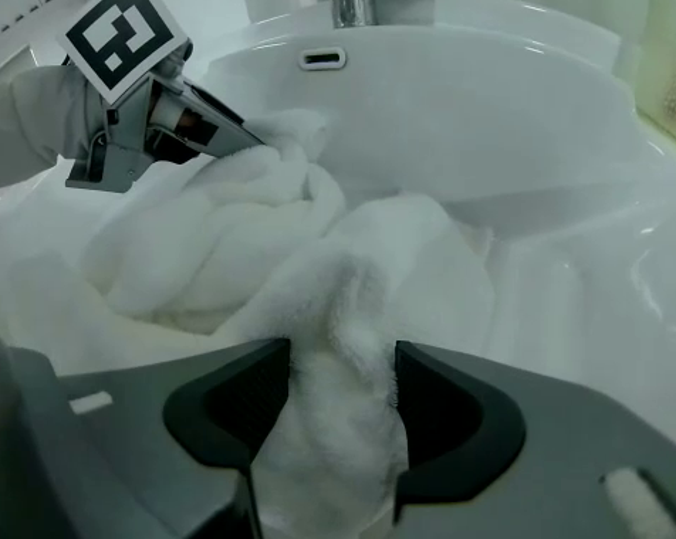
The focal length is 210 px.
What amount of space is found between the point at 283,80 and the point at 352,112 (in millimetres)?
92

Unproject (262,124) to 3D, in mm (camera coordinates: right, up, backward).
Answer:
(-81, 151, -187)

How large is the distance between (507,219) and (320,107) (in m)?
0.21

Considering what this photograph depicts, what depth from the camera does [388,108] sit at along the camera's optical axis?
14.8 centimetres

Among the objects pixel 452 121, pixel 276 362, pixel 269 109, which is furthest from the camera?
pixel 269 109

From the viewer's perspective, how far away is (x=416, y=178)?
7.01 inches

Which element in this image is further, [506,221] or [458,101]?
[506,221]

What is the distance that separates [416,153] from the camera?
0.538ft

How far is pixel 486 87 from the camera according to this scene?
0.10 m

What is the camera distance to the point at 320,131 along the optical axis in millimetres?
189

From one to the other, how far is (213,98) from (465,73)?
0.25m

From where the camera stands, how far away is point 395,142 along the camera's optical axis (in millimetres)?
166

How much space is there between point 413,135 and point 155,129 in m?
0.24

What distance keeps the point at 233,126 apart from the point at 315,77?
0.308ft

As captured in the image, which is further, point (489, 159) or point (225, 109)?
point (225, 109)

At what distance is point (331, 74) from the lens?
14.8cm

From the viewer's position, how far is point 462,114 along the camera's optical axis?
0.12m

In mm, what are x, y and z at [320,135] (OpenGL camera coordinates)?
(-19, 136, -192)

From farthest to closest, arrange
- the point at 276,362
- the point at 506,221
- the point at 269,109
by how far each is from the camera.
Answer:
the point at 269,109, the point at 506,221, the point at 276,362

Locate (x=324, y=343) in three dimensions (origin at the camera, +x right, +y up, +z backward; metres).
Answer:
(-0.006, -0.036, -0.101)

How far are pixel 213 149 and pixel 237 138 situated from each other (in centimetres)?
2.7

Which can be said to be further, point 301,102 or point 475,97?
point 301,102

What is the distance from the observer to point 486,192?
0.15m
